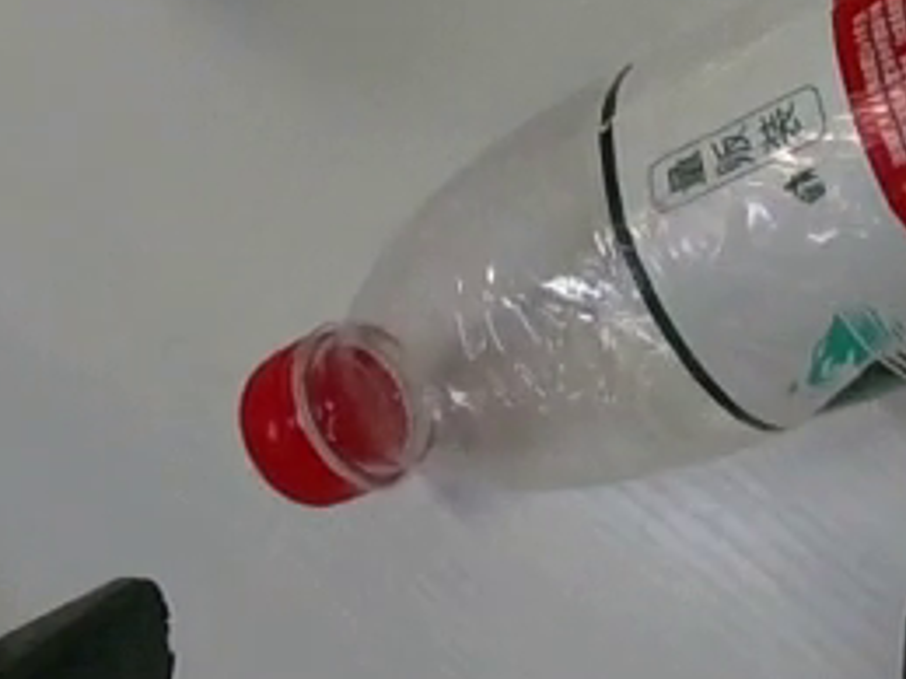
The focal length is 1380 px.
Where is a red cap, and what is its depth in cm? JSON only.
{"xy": [330, 432], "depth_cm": 24.9}
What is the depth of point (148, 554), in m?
0.344
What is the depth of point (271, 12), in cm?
29.6
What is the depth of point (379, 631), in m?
0.309
